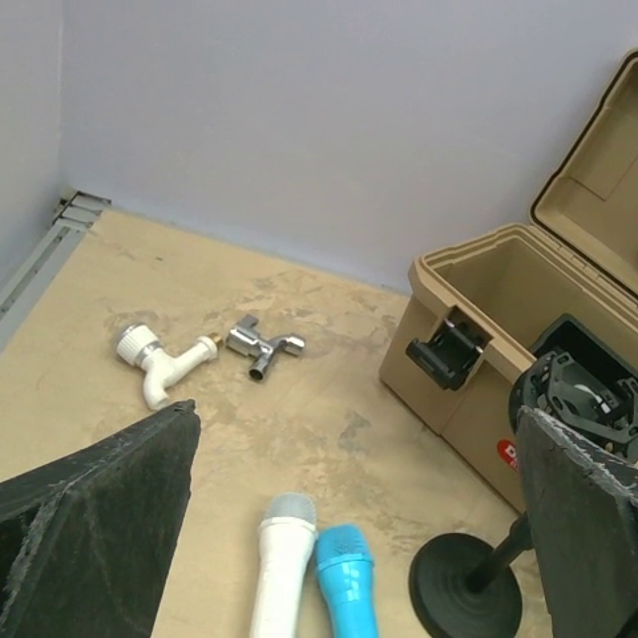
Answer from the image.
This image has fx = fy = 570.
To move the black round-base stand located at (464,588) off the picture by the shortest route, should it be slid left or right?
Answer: right
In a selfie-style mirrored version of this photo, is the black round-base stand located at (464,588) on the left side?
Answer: yes
